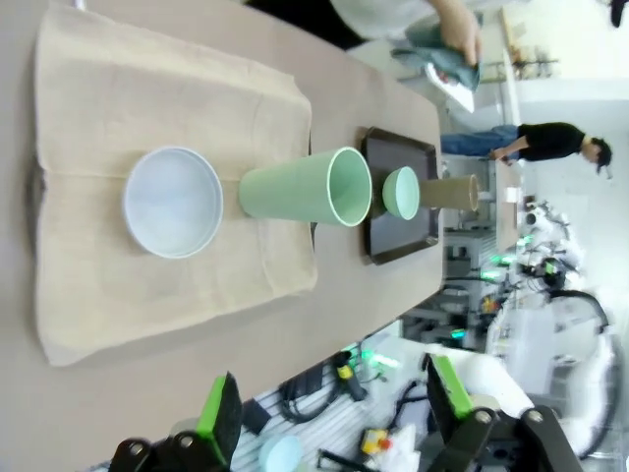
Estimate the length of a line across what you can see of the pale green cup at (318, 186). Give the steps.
Actual span ≈ 17.8 cm
Edge pixels: (239, 186), (371, 186)
Span in the image = 371 - 239 = 132 px
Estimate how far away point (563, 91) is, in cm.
314.4
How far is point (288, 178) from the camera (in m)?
0.410
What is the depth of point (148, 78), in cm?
36.9
